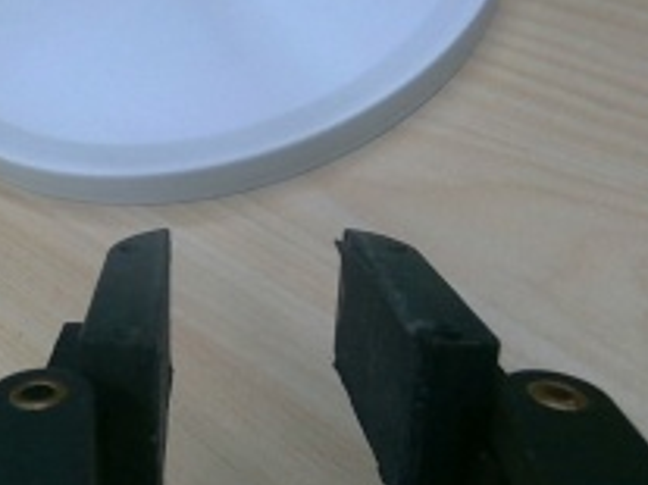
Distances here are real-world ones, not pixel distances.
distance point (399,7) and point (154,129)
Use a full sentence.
A string stretched from point (399,7) to point (154,129) would measure 7.7 cm.
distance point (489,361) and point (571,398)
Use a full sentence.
A string stretched from point (489,361) to point (571,398) would measure 0.9 cm.
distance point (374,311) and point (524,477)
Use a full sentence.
A string stretched from point (374,311) to point (524,477) would measure 2.7 cm.
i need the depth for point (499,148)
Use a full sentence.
From where the picture was taken, point (499,148) is about 18.6 cm away.
